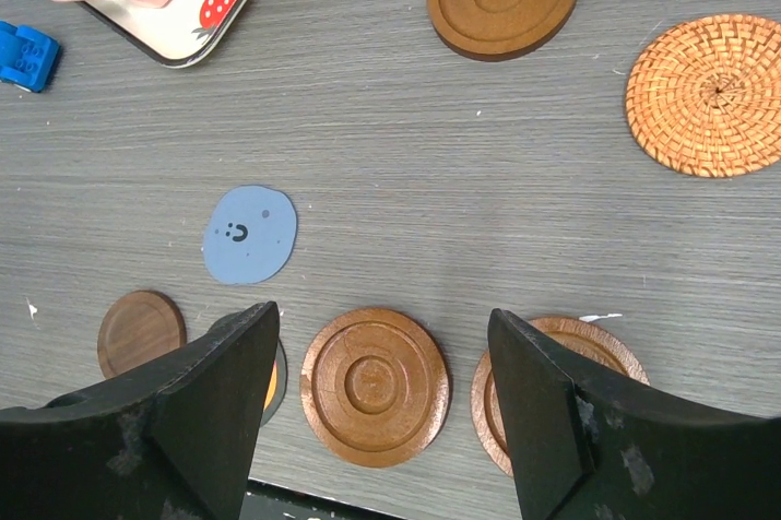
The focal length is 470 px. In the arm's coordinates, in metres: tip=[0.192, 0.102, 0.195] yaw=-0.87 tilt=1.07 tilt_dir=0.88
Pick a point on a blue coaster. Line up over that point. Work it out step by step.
Blue coaster: at (248, 239)
Spot straight below the gripper: (467, 329)
Gap right in the picture ~ -0.174 m
Gap up in the picture ~ 0.073 m
Picture right, in the arm's axes = (cos(yaw), sin(yaw)) = (cos(-0.87), sin(-0.87)) = (0.645, -0.764)
Picture up, in the arm's axes = (-sin(yaw), cos(yaw)) = (0.764, 0.645)
Move = gap right * picture right + gap up * picture up = -0.174 * (0.645, -0.764) + 0.073 * (0.764, 0.645) = (-0.056, 0.180) m
Goal = tip + move = (0.192, 0.102) + (-0.056, 0.180) = (0.136, 0.282) m
Distance to move = sqrt((-0.056)**2 + 0.180**2) = 0.189 m
Lined up before the move (within 0.02 m)? 0.189 >= 0.02, so no
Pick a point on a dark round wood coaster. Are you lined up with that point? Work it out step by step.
Dark round wood coaster: at (142, 330)
Spot straight below the gripper: (467, 329)
Gap right in the picture ~ -0.272 m
Gap up in the picture ~ 0.000 m
Picture right, in the arm's axes = (cos(yaw), sin(yaw)) = (cos(-0.87), sin(-0.87)) = (0.645, -0.764)
Picture up, in the arm's axes = (-sin(yaw), cos(yaw)) = (0.764, 0.645)
Move = gap right * picture right + gap up * picture up = -0.272 * (0.645, -0.764) + 0.000 * (0.764, 0.645) = (-0.175, 0.208) m
Goal = tip + move = (0.192, 0.102) + (-0.175, 0.208) = (0.017, 0.310) m
Distance to move = sqrt((-0.175)**2 + 0.208**2) = 0.272 m
Lined up (within 0.02 m)? 0.272 >= 0.02, so no
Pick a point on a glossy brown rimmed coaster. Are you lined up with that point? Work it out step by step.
Glossy brown rimmed coaster: at (374, 382)
Spot straight below the gripper: (467, 329)
Gap right in the picture ~ -0.066 m
Gap up in the picture ~ -0.038 m
Picture right, in the arm's axes = (cos(yaw), sin(yaw)) = (cos(-0.87), sin(-0.87)) = (0.645, -0.764)
Picture up, in the arm's axes = (-sin(yaw), cos(yaw)) = (0.764, 0.645)
Move = gap right * picture right + gap up * picture up = -0.066 * (0.645, -0.764) + (-0.038) * (0.764, 0.645) = (-0.072, 0.026) m
Goal = tip + move = (0.192, 0.102) + (-0.072, 0.026) = (0.120, 0.128) m
Distance to move = sqrt((-0.072)**2 + 0.026**2) = 0.077 m
Lined up (within 0.02 m)? 0.077 >= 0.02, so no
